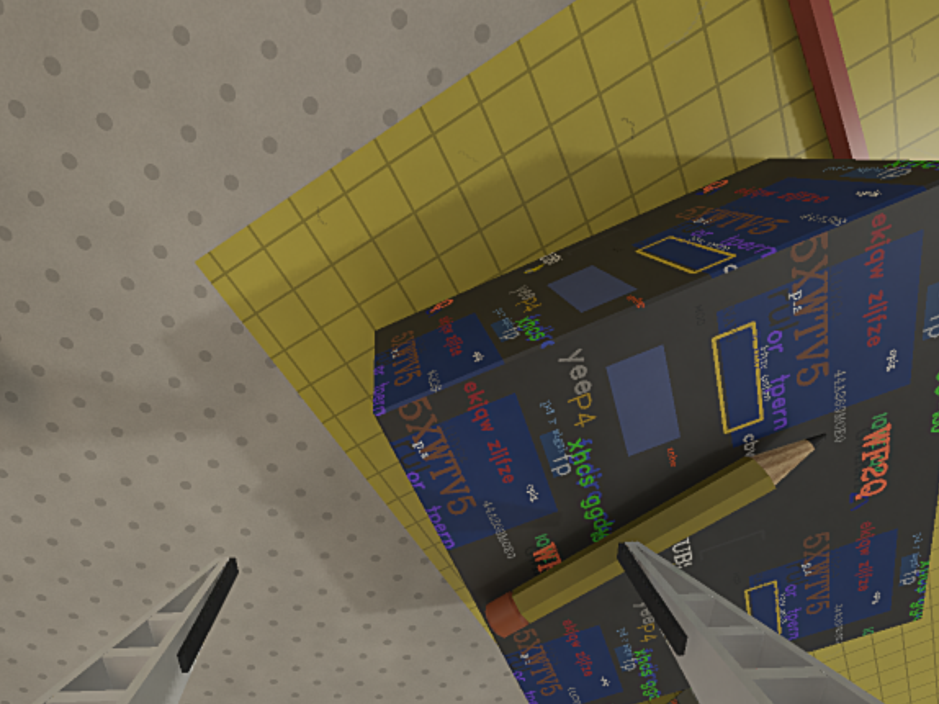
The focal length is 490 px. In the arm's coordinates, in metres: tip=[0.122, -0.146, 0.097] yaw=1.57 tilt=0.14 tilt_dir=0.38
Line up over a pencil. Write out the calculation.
Pencil: pixel (648, 531)
Going straight down, the gripper lands at: (410, 419)
Error right in the image ~ 0.058 m
Error up in the image ~ 0.000 m
Image right, in the arm's axes = (cos(yaw), sin(yaw)) = (cos(1.57), sin(1.57)) = (0.001, 1.000)
Image up, in the arm's axes = (-sin(yaw), cos(yaw)) = (-1.000, 0.001)
Move = error right * image right + error up * image up = 0.058 * (0.001, 1.000) + 0.000 * (-1.000, 0.001) = (0.000, 0.058) m
New position = tip + move = (0.122, -0.146) + (0.000, 0.058) = (0.122, -0.088) m
Distance to move = sqrt(0.000**2 + 0.058**2) = 0.058 m
Lined up before moving (within 0.02 m)? 0.058 >= 0.02, so no
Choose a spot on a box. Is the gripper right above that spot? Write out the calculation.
Box: pixel (689, 390)
Going straight down, the gripper lands at: (410, 419)
Error right in the image ~ 0.065 m
Error up in the image ~ 0.036 m
Image right, in the arm's axes = (cos(yaw), sin(yaw)) = (cos(1.57), sin(1.57)) = (0.001, 1.000)
Image up, in the arm's axes = (-sin(yaw), cos(yaw)) = (-1.000, 0.001)
Move = error right * image right + error up * image up = 0.065 * (0.001, 1.000) + 0.036 * (-1.000, 0.001) = (-0.036, 0.065) m
New position = tip + move = (0.122, -0.146) + (-0.036, 0.065) = (0.086, -0.081) m
Distance to move = sqrt((-0.036)**2 + 0.065**2) = 0.074 m
Lined up (within 0.02 m)? 0.074 >= 0.02, so no
